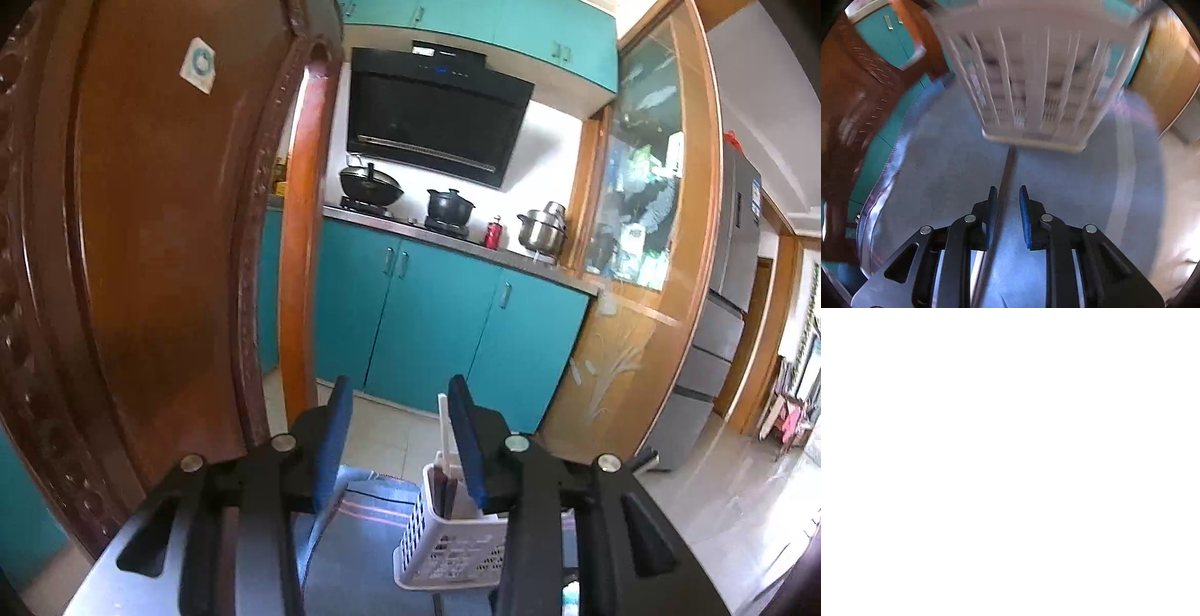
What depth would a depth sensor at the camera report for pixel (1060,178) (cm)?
Around 15.4 cm.
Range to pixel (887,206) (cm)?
Around 14.1 cm.
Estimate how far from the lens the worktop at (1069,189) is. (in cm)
Around 14.7 cm.
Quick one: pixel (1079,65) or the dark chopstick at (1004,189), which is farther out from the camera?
The dark chopstick at (1004,189).
